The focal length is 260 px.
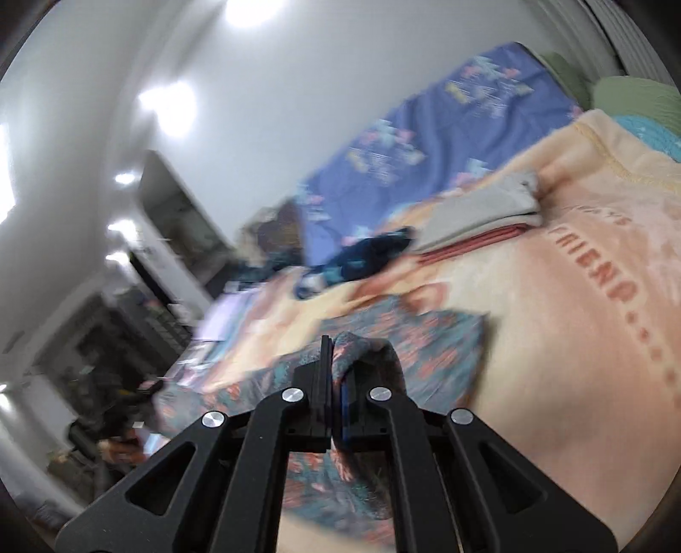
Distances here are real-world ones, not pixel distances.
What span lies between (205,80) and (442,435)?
2.203 meters

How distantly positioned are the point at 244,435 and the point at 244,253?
186.0 cm

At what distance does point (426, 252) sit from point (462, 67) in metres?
1.036

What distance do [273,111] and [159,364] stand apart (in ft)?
14.513

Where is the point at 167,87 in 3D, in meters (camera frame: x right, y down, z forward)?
(-1.462, -1.612, 1.420)

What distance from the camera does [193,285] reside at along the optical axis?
10.191 ft

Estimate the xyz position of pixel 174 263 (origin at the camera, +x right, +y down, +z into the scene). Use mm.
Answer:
(-2207, -175, 3023)

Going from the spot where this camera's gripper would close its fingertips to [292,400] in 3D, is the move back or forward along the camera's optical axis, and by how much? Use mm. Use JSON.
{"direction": "back", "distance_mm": 53}

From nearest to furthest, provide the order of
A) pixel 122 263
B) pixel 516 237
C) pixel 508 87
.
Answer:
pixel 516 237, pixel 508 87, pixel 122 263

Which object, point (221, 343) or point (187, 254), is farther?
point (187, 254)

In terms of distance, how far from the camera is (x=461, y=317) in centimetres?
26.3

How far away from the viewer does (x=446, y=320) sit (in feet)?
0.922

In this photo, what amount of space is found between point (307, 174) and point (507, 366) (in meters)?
1.547

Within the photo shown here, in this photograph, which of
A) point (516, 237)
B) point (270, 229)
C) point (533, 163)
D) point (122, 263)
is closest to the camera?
point (516, 237)

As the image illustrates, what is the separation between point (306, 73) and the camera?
1155 mm

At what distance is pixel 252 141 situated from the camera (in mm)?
1529

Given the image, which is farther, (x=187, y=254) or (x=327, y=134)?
(x=187, y=254)

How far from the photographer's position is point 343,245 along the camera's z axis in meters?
1.251

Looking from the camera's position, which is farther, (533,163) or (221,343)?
(221,343)

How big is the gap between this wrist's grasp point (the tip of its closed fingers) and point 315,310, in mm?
476

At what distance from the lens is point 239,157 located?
1.626 metres

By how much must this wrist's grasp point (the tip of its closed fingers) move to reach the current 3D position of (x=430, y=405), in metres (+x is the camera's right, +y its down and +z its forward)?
(0.083, 0.080, 0.076)

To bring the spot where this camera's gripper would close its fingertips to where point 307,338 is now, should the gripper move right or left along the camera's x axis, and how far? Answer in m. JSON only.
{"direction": "left", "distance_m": 0.063}

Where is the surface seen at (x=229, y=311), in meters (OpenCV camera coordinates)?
(-0.521, 0.166, 1.172)

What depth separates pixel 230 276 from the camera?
3311 millimetres

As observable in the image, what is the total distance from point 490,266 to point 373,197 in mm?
941

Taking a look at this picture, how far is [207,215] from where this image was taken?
206.5cm
